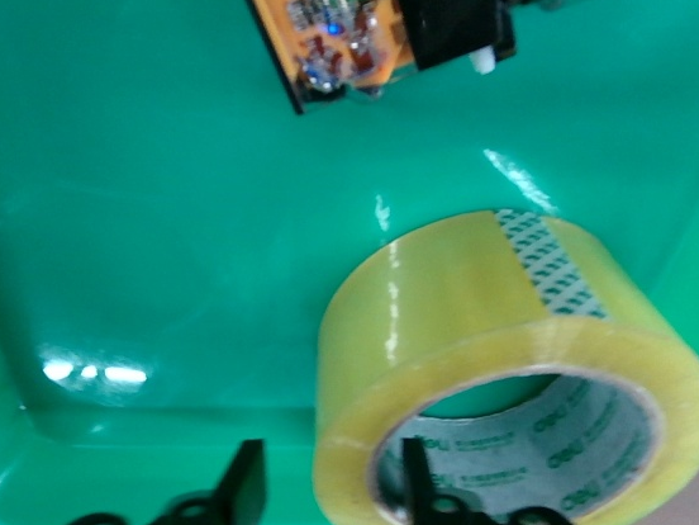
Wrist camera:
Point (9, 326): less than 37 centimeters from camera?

yes

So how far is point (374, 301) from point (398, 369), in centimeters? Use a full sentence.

The distance of point (374, 301) from point (398, 369) is about 2.6 centimeters.

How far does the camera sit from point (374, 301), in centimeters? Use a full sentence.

The distance between the lens and point (374, 301) is 13.2 centimeters.

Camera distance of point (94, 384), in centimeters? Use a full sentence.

In this image, the depth of point (94, 384) is roughly 17.2 centimeters.

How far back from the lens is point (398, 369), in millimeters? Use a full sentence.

Point (398, 369) is at a depth of 110 millimeters.

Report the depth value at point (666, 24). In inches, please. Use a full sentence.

Seen from the camera, point (666, 24) lies at a depth of 4.4 inches.

